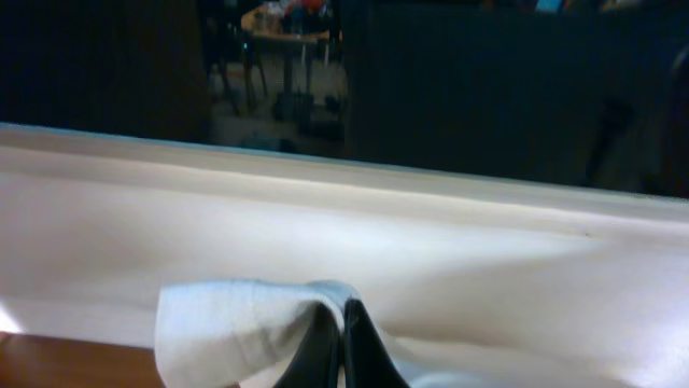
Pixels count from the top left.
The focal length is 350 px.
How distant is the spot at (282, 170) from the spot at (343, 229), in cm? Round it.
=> 10
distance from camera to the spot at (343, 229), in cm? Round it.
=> 40
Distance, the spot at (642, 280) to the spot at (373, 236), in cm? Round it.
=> 33
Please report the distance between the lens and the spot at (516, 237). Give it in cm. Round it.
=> 39
